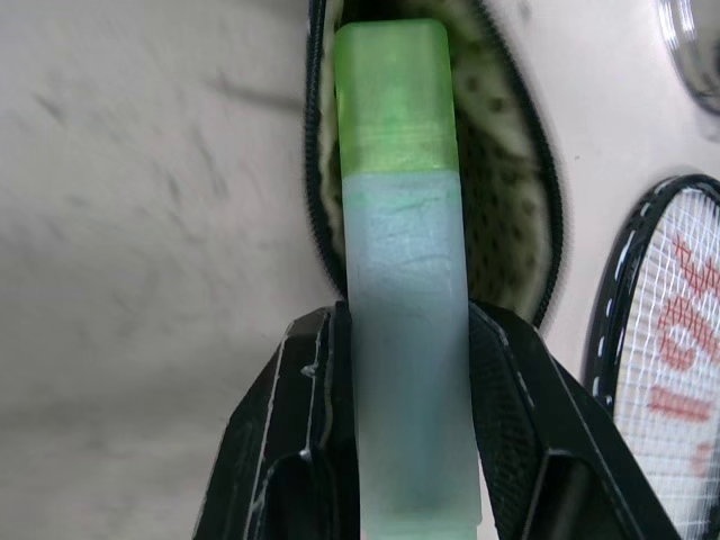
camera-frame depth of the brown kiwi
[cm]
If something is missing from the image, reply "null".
null
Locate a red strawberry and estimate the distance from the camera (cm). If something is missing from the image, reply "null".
null
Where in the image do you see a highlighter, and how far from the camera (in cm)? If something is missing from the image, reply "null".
(399, 259), 8.7 centimeters
